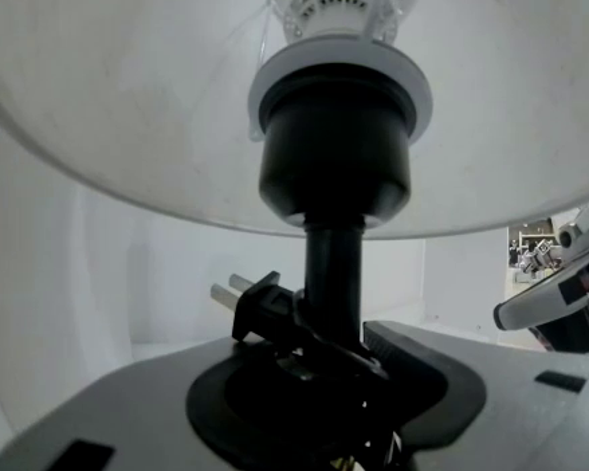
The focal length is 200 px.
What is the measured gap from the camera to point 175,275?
0.280 m

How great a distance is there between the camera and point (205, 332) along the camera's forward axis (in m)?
0.293

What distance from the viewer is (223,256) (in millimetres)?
309

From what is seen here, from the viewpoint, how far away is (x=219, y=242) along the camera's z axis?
30.6cm

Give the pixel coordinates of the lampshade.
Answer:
(108, 87)

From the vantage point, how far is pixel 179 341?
0.275m

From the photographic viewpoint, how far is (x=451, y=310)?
17.39 inches

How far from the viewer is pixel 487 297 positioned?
0.358 metres

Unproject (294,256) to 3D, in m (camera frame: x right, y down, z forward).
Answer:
(-0.001, 0.038, 0.357)

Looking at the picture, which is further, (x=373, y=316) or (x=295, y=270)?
(x=373, y=316)

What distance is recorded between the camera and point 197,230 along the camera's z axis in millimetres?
294

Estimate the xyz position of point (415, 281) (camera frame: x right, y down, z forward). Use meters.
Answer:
(0.341, 0.136, 0.507)

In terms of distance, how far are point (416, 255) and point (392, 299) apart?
0.516 ft

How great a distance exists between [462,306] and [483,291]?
74mm

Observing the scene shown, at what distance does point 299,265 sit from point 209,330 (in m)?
0.181
